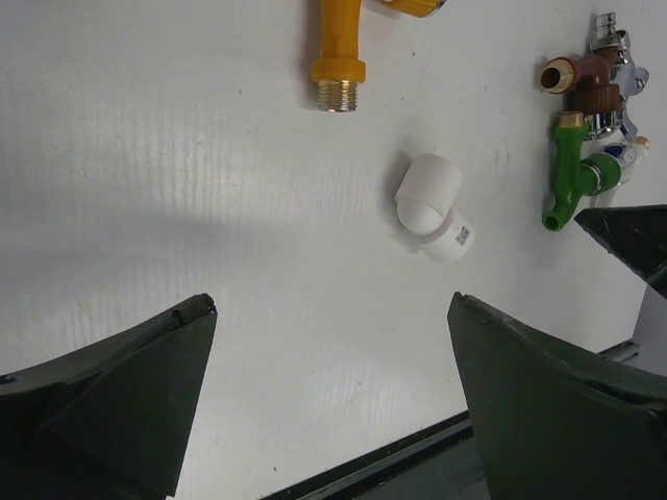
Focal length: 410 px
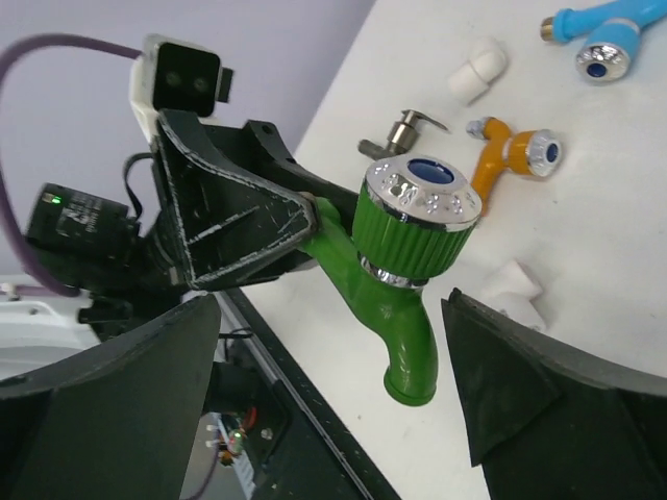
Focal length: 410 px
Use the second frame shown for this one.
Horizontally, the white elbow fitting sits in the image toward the right.
